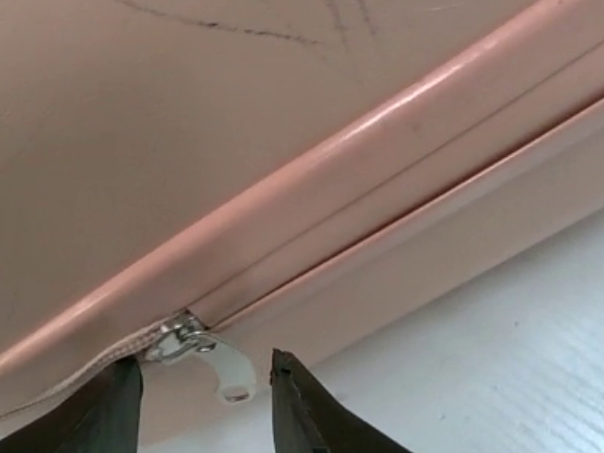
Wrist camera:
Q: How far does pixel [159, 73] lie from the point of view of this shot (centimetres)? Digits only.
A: 10.0
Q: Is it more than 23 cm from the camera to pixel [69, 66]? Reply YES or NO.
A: NO
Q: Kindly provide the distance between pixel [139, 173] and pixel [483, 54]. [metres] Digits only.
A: 0.068
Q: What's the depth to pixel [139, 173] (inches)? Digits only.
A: 4.3
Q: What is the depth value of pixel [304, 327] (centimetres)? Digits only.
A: 17.3
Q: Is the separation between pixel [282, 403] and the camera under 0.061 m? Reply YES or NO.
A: NO
